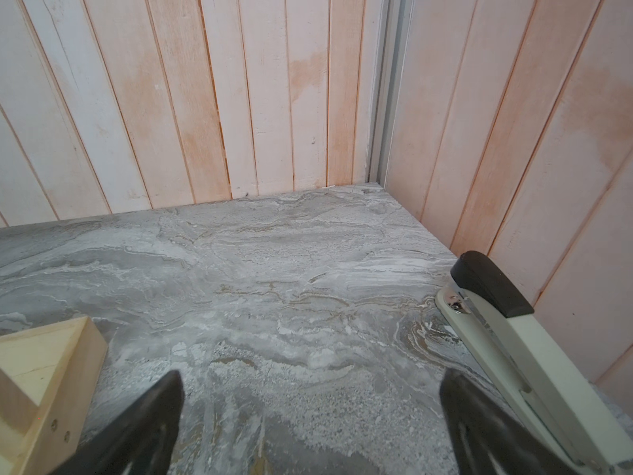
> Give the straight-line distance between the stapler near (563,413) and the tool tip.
17.7 cm
